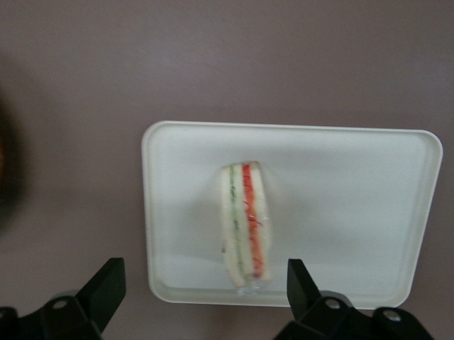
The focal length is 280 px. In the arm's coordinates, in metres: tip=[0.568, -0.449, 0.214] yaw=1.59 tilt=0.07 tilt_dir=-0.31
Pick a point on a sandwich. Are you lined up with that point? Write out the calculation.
Sandwich: at (245, 223)
Spot straight below the gripper: (222, 178)
Offset right in the image ≈ 0.028 m
Offset up in the image ≈ -0.041 m
Image right, in the arm's axes = (cos(yaw), sin(yaw)) = (cos(1.59), sin(1.59)) = (-0.019, 1.000)
Image up, in the arm's axes = (-sin(yaw), cos(yaw)) = (-1.000, -0.019)
Move = offset right × image right + offset up × image up = 0.028 × (-0.019, 1.000) + (-0.041) × (-1.000, -0.019) = (0.040, 0.029) m
Target = tip + move = (0.568, -0.449) + (0.040, 0.029) = (0.608, -0.420) m
Length of the move = √(0.040² + 0.029²) = 0.049 m
Lined up (within 0.02 m)? 0.049 ≥ 0.02, so no
